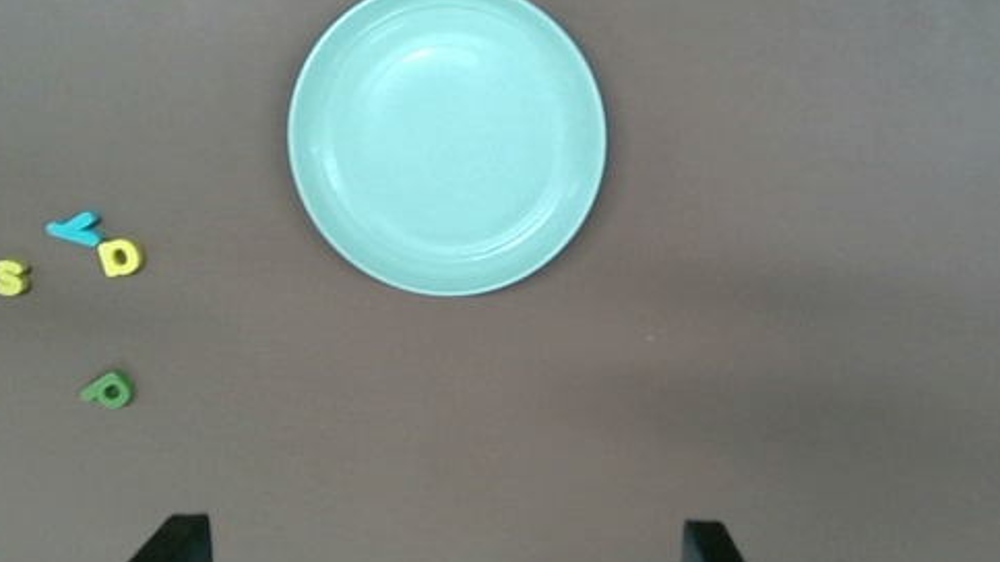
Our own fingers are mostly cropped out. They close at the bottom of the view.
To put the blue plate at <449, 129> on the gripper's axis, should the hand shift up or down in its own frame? Up.
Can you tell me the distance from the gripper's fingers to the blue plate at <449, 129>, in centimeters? 38.3 centimeters.
